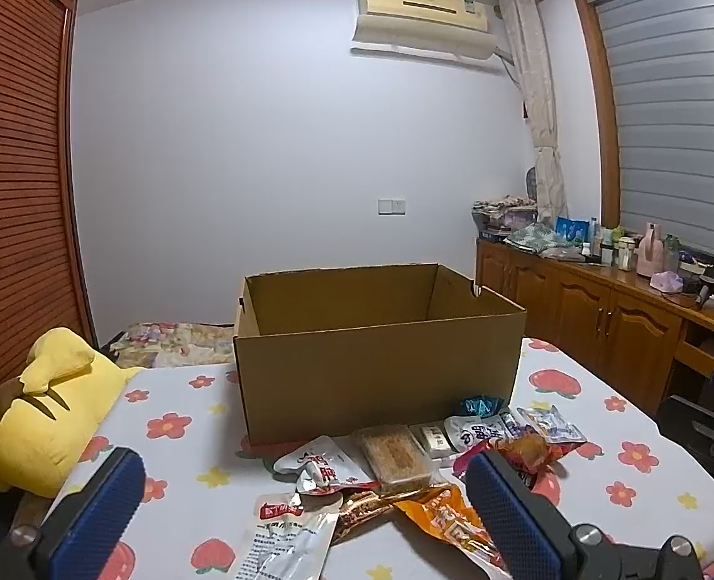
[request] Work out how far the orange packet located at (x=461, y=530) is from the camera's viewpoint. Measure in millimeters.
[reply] Roughly 238 mm.
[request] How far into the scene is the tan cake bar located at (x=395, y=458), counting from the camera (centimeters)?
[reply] Roughly 31.8 cm.
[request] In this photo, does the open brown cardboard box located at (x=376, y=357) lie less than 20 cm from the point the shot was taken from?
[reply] No.
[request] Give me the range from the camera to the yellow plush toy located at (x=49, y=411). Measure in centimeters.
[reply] Roughly 47.3 cm.
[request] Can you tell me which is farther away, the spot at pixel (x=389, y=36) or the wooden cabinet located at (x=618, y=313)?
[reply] The spot at pixel (x=389, y=36).
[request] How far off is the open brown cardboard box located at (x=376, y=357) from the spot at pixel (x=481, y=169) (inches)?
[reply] Roughly 91.1 in.
